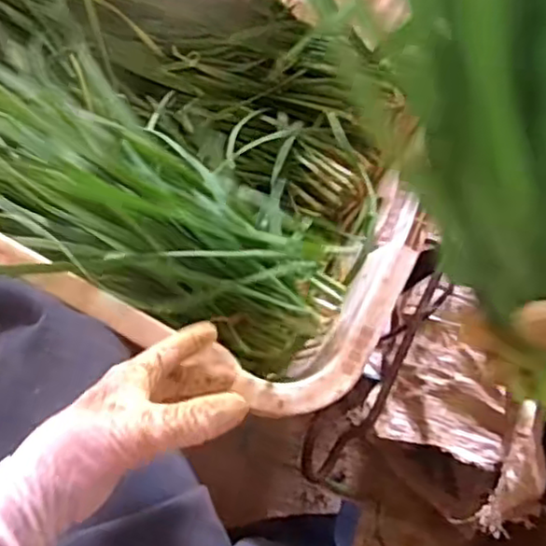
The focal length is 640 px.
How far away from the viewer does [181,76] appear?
0.689 m

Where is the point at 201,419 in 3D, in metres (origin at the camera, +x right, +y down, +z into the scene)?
(-0.039, 0.074, 0.323)

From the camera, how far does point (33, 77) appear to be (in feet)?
2.053

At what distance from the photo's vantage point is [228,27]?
0.723 m

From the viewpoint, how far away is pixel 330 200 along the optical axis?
68.1 cm

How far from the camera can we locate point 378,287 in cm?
55.8

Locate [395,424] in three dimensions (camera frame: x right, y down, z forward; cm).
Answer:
(13.4, 18.1, 82.9)

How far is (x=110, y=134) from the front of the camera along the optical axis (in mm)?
555

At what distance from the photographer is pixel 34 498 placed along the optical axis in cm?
29.9

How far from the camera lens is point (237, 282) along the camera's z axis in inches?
20.41

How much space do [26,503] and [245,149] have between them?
17.45 inches

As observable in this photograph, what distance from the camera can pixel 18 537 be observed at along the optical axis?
0.958 ft

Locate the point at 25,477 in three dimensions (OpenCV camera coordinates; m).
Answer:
(-0.124, 0.102, 0.300)
